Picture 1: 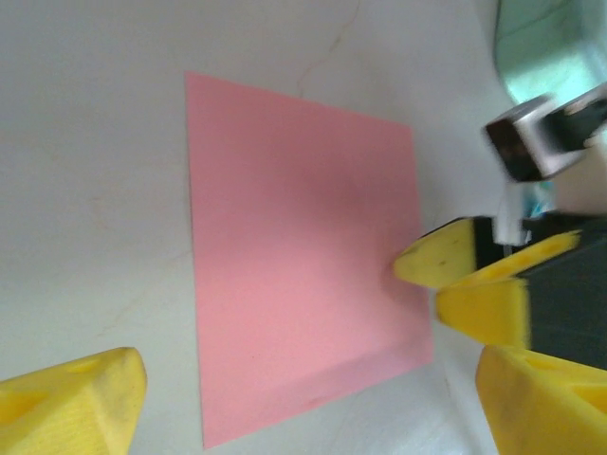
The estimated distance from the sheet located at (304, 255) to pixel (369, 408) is twelve centimetres.
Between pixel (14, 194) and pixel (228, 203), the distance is nine centimetres.
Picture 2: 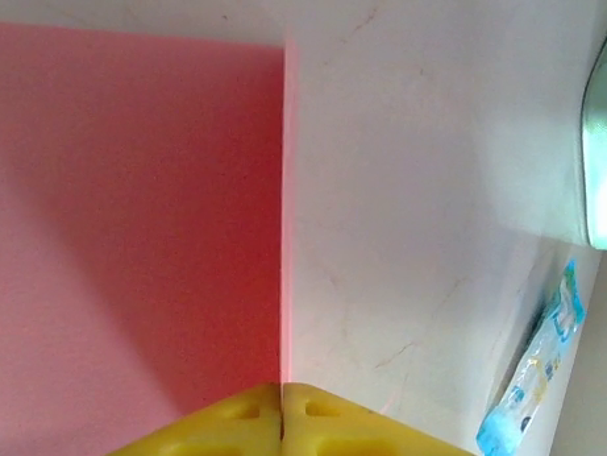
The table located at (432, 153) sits twenty-four centimetres from the camera.
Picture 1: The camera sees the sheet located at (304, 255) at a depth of twenty-three centimetres.
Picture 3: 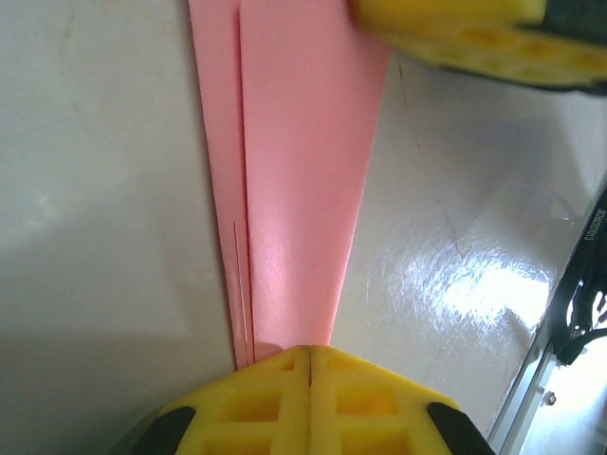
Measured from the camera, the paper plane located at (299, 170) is eight centimetres away.
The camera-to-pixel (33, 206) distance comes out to five centimetres.
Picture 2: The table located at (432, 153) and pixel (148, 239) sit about fifteen centimetres from each other.
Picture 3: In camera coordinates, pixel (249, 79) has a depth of seven centimetres.
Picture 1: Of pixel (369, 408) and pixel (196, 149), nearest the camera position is pixel (196, 149).
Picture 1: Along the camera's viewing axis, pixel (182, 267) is nineteen centimetres out.
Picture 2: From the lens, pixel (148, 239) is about thirteen centimetres away.
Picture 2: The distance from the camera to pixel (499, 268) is thirty-five centimetres.
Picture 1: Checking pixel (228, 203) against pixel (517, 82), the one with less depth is pixel (228, 203).
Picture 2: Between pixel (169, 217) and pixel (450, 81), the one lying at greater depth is pixel (450, 81).
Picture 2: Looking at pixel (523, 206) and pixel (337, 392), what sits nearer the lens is pixel (337, 392).
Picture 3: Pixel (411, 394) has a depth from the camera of seven centimetres.
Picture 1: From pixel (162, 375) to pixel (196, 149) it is eleven centimetres.
